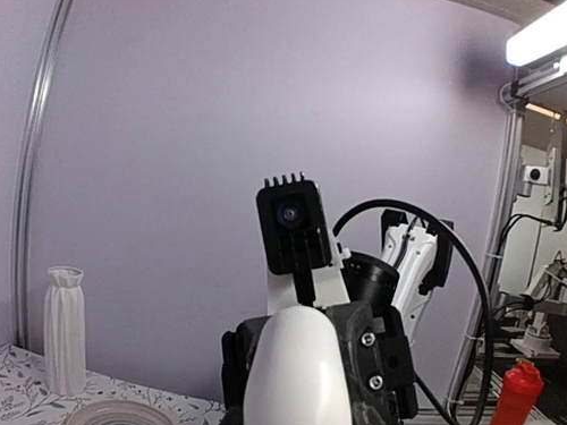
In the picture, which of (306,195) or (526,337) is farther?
(526,337)

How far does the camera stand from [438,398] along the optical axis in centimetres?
75.9

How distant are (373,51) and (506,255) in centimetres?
50.3

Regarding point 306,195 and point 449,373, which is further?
point 449,373

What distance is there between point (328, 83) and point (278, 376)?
2.317 feet

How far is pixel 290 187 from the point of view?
20.7 cm

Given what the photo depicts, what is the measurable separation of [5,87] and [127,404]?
2.177 feet

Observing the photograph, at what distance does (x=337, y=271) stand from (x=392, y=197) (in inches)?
21.74

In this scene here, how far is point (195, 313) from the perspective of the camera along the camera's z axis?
2.462 feet

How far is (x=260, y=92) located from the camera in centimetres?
72.6

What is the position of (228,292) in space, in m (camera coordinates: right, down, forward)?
(-0.109, 0.158, 0.747)

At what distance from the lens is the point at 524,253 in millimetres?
3308

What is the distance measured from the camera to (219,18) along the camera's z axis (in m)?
0.720

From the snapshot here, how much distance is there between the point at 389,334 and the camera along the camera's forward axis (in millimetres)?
197

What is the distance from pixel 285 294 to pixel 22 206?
78.8 cm

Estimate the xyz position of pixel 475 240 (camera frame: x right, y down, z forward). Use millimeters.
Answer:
(396, 57, 730)

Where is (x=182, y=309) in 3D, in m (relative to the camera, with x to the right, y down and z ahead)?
(-0.207, 0.196, 0.751)

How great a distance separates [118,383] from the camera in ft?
2.281

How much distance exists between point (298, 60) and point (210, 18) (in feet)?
0.678

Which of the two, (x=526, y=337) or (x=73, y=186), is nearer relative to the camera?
(x=73, y=186)

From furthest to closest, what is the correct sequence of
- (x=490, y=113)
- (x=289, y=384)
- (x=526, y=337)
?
(x=526, y=337) → (x=490, y=113) → (x=289, y=384)

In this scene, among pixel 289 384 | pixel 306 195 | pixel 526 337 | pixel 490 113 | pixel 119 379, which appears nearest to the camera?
pixel 289 384

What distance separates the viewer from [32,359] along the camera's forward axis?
2.240ft
